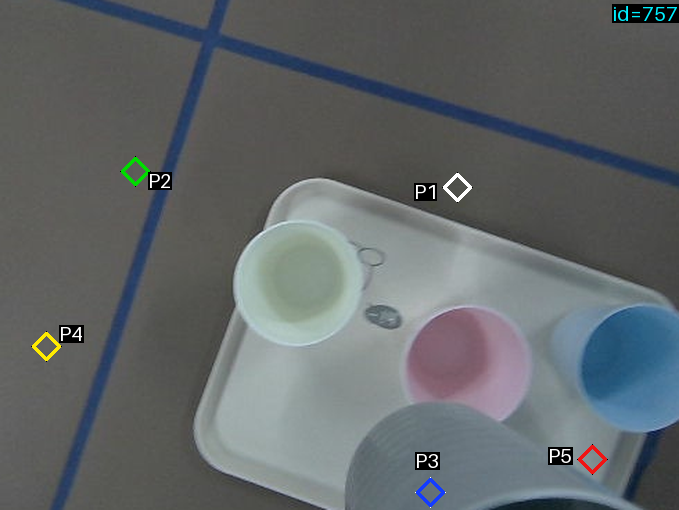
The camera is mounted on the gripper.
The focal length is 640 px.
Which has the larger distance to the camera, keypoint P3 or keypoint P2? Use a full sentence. Between keypoint P3 and keypoint P2, the object deeper in the scene is keypoint P2.
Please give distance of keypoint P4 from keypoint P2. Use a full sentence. The distance of keypoint P4 from keypoint P2 is about 146 mm.
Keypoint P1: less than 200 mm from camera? No
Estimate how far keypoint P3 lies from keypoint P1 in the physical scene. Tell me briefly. Keypoint P1 and keypoint P3 are 364 mm apart.
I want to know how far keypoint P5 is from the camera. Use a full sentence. The estimated depth of keypoint P5 from the camera is 478 mm.
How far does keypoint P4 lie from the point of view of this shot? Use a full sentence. The camera sees keypoint P4 at a depth of 472 mm.
